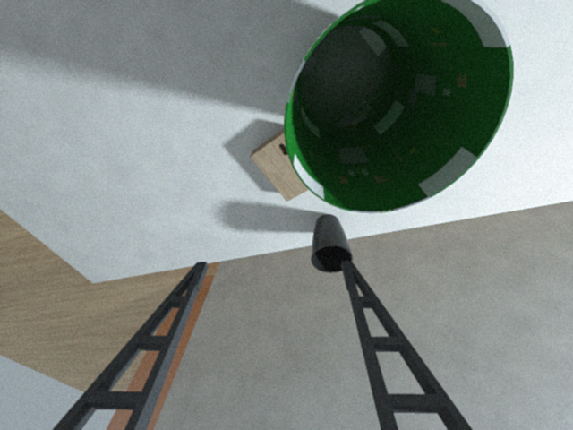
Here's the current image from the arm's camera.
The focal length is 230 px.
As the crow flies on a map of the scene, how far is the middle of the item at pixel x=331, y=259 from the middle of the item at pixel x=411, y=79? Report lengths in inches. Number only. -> 7.4
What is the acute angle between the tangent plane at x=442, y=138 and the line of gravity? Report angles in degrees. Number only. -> 1
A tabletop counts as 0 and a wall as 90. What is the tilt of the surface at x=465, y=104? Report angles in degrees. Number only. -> 89
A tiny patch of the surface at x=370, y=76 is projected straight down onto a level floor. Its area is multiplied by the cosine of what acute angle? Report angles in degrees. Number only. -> 0
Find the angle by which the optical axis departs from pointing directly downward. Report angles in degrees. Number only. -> 37
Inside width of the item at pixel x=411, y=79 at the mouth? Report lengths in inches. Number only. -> 3.7
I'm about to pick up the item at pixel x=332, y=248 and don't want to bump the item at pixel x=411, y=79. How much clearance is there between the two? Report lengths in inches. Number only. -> 4.5
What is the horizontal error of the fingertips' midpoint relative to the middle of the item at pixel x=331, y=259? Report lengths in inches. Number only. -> 5.2
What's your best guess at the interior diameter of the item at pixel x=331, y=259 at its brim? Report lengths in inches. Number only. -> 1.9
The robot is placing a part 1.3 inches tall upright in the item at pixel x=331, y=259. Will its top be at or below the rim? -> Yep
